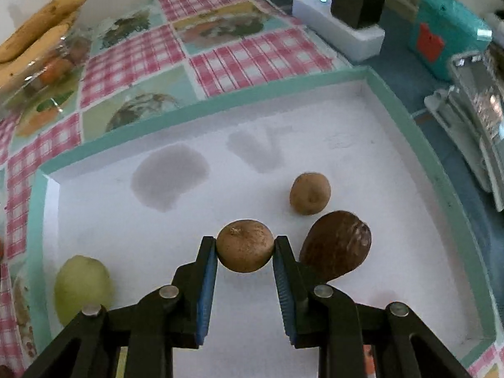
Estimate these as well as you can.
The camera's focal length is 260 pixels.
Operator: If a robot misplaced the small round brown fruit near (244, 244) onto the pale green fruit near (82, 284)'s location, which direction in the image fixes it, right or left?
Robot: right
Operator: Would a person facing the camera see the pale green fruit near (82, 284) to the left of the small round brown fruit near (244, 244)?
Robot: no
